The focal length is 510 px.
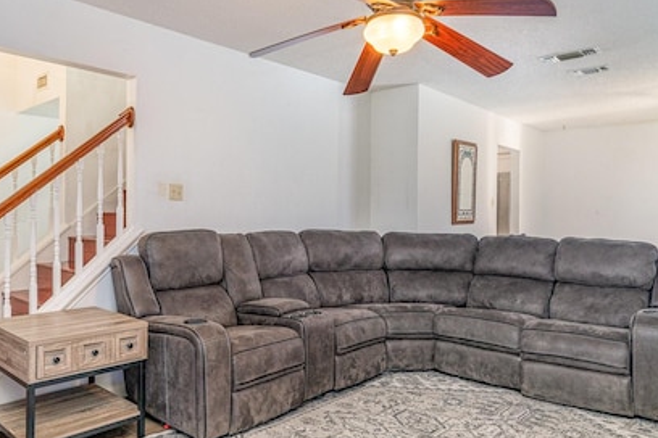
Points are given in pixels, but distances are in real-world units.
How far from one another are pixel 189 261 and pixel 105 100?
215 centimetres

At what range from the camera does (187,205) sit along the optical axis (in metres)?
3.84

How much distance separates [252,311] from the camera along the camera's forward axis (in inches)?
136

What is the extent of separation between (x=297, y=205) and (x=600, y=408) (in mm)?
2811

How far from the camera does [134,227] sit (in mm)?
3465

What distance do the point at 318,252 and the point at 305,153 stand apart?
110cm

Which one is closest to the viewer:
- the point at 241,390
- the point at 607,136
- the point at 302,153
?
the point at 241,390

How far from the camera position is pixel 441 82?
5.26 meters

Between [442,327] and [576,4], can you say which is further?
[442,327]

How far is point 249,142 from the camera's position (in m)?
4.35

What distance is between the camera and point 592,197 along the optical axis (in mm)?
7718

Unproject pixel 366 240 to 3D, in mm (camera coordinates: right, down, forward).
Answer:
(326, 200, 4680)

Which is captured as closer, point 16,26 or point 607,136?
point 16,26

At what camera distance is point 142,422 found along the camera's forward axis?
104 inches

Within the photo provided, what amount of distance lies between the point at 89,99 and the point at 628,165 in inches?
271

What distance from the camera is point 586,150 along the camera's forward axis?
779cm

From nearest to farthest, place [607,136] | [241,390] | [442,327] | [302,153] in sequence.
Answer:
[241,390]
[442,327]
[302,153]
[607,136]

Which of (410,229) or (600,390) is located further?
(410,229)

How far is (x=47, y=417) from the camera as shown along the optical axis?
2.46 metres

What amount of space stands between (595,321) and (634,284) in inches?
14.6

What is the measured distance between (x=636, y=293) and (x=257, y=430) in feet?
9.30

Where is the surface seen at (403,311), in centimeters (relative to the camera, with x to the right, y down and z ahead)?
(58, 73, 410)

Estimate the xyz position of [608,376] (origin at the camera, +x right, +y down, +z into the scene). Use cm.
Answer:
(170, 97, 331)
